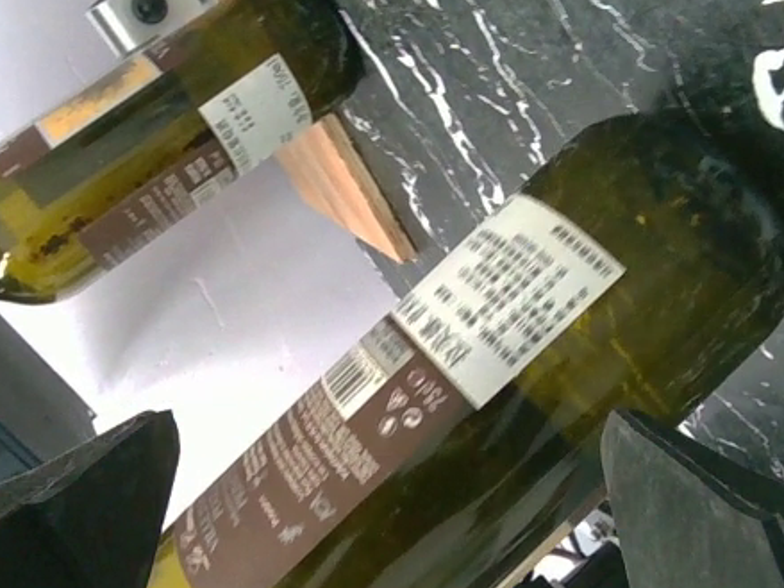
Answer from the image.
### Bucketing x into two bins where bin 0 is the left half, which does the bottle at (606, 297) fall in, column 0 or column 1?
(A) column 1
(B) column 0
A

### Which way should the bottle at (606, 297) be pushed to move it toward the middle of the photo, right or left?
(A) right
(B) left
B

